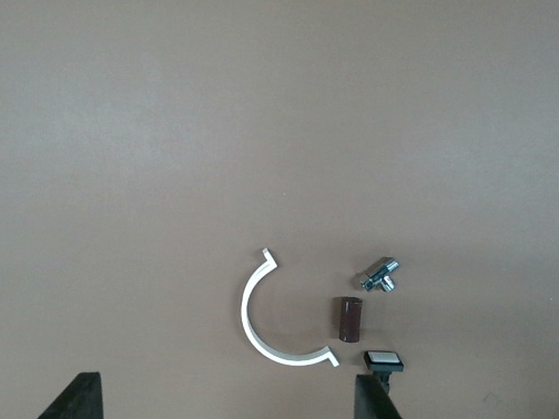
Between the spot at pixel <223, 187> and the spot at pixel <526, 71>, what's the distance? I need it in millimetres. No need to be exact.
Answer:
456 mm
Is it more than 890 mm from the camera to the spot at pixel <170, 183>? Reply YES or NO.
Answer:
NO
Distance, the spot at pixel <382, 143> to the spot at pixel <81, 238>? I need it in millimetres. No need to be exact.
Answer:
454 mm
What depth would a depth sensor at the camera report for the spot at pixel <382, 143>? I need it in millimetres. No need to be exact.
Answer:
626 mm
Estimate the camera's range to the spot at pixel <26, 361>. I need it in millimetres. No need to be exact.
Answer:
612 mm
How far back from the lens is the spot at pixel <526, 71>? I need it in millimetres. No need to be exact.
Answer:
632 mm
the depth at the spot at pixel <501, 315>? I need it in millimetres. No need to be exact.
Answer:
652 mm
